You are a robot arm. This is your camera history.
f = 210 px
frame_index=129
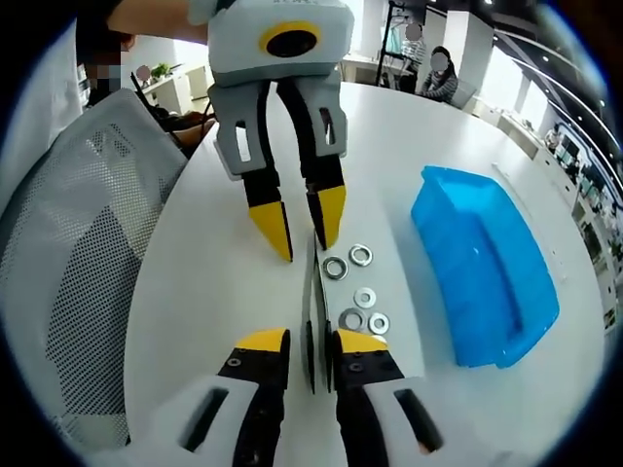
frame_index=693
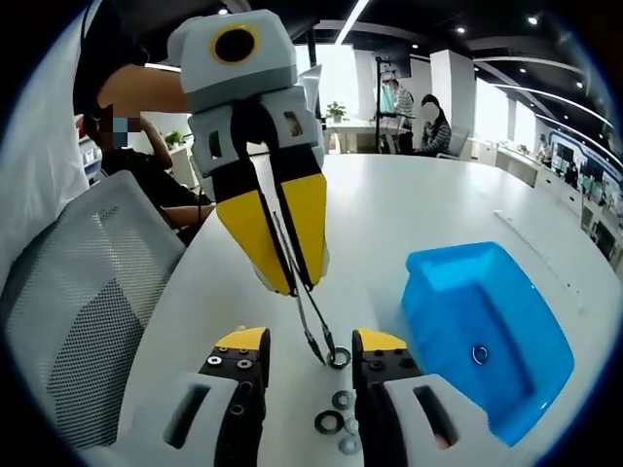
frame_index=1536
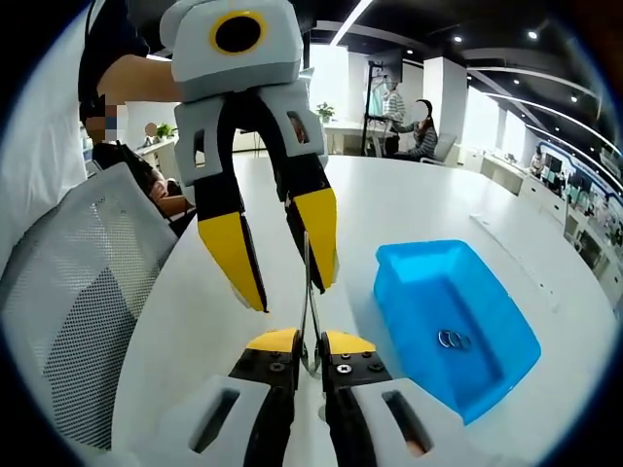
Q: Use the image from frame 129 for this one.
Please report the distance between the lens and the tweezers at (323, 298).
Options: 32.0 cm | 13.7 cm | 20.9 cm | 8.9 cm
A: 13.7 cm
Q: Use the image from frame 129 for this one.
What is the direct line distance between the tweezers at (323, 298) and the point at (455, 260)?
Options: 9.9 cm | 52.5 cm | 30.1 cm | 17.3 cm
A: 9.9 cm
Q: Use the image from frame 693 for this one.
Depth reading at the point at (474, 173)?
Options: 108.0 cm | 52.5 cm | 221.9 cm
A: 52.5 cm
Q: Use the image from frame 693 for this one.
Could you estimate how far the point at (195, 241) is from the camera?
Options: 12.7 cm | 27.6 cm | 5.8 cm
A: 27.6 cm
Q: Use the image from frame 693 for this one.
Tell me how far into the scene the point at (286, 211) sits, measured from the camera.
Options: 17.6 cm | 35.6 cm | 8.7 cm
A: 8.7 cm
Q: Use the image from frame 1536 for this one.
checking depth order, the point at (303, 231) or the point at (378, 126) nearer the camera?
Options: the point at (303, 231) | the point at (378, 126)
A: the point at (303, 231)
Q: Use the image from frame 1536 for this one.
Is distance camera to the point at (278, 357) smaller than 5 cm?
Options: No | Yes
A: No
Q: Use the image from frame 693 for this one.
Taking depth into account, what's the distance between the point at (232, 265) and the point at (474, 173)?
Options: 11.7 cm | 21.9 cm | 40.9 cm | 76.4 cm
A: 76.4 cm
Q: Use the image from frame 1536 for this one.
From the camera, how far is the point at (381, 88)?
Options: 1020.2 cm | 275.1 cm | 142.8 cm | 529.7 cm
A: 142.8 cm
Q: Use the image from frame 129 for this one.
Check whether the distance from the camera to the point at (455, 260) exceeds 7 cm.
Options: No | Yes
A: Yes
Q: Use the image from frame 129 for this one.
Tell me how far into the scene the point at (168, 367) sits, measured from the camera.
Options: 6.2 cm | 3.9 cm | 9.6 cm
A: 9.6 cm
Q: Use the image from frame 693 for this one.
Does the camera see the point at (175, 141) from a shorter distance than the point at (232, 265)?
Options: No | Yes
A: No
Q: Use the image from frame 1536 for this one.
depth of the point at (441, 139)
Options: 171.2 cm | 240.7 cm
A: 171.2 cm
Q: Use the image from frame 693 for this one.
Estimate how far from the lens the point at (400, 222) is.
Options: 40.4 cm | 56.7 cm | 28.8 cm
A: 28.8 cm
